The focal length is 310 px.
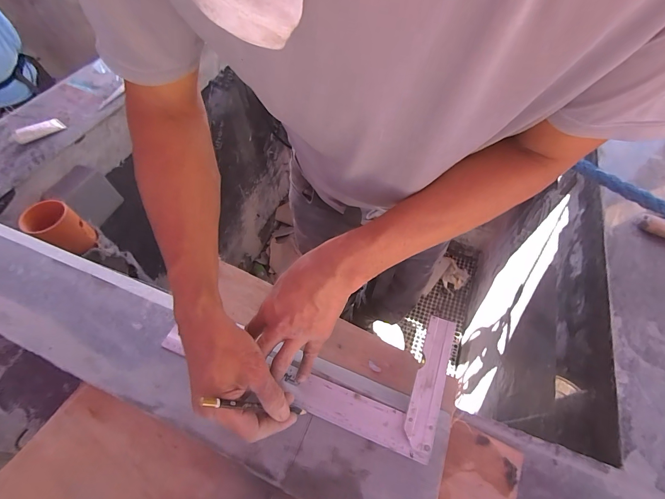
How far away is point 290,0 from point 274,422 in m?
0.346

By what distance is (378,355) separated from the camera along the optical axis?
433 mm

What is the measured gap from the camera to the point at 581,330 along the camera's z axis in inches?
21.06

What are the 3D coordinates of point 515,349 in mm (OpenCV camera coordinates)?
(575, 313, 970)

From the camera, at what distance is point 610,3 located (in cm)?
14.4

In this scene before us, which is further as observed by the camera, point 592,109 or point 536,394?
point 536,394

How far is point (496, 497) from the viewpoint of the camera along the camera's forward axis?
1.157ft

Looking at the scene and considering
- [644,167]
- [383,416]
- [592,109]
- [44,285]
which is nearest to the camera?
[592,109]

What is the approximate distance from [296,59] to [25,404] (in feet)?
1.819

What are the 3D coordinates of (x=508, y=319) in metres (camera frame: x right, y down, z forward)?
(0.626, 0.247, 1.096)

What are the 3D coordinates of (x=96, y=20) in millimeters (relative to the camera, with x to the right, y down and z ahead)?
(-182, -177, 246)

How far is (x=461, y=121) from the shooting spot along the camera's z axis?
22.2 cm

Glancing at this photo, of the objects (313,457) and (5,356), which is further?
(5,356)

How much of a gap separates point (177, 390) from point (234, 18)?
0.402m

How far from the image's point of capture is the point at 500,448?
14.86 inches

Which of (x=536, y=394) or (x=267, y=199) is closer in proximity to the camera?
(x=536, y=394)

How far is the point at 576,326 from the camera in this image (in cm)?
55.1

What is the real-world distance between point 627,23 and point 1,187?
0.955 meters

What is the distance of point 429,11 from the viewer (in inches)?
6.36

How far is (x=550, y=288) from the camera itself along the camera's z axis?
0.872m

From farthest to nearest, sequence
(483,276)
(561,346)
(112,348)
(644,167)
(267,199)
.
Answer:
1. (267,199)
2. (483,276)
3. (644,167)
4. (561,346)
5. (112,348)

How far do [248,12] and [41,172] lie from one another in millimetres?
815

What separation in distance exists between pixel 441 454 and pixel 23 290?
620 mm
